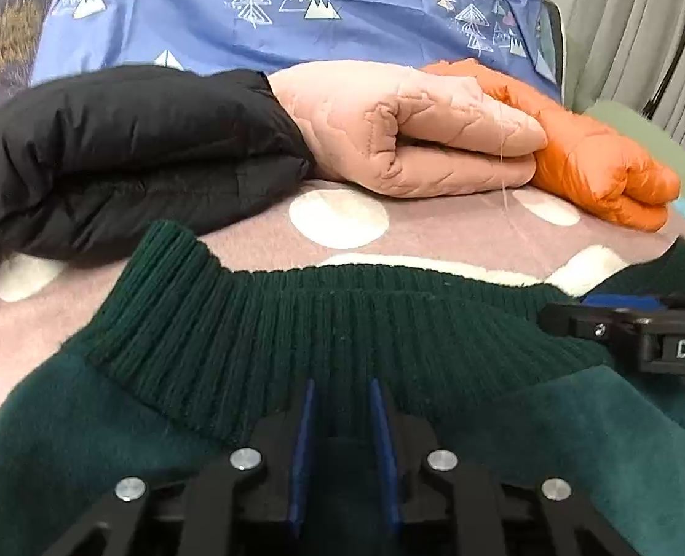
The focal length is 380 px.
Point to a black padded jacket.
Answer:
(123,151)

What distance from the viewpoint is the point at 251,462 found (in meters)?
0.072

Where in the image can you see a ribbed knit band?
(277, 323)

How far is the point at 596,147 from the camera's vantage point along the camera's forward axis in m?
0.279

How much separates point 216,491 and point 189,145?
18.8cm

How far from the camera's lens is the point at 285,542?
0.058 m

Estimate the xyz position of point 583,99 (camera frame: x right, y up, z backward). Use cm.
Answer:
(93.2, 70.3, -112.3)

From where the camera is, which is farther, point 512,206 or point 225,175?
point 512,206

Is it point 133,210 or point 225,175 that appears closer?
point 133,210

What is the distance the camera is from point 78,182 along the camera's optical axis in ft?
0.510

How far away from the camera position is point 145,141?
0.563 ft

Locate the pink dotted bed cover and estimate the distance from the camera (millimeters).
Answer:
(449, 231), 256 millimeters

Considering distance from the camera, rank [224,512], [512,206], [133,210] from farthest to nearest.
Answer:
[512,206]
[133,210]
[224,512]

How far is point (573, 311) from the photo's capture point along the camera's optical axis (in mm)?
151

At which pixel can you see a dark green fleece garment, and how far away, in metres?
[105,458], 0.091 metres

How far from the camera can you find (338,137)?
0.244 meters

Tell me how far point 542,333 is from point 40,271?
0.272 m

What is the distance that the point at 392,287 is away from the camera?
0.169 metres

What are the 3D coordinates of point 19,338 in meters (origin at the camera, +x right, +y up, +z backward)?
(-0.167, -0.029, -0.140)

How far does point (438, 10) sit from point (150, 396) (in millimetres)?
1086

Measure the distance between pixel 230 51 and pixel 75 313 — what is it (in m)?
0.779

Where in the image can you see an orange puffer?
[603, 169]
